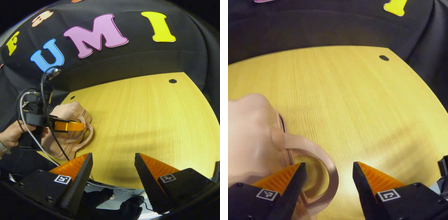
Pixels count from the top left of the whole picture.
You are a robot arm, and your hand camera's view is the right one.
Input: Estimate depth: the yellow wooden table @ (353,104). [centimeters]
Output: 30.1 cm.
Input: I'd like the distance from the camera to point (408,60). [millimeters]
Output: 556 mm.
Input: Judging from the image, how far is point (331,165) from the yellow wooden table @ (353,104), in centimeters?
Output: 19.1 cm.
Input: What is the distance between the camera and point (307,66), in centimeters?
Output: 37.5 cm.
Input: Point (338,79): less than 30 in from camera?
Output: Yes.
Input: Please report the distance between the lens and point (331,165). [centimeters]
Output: 14.2 cm.
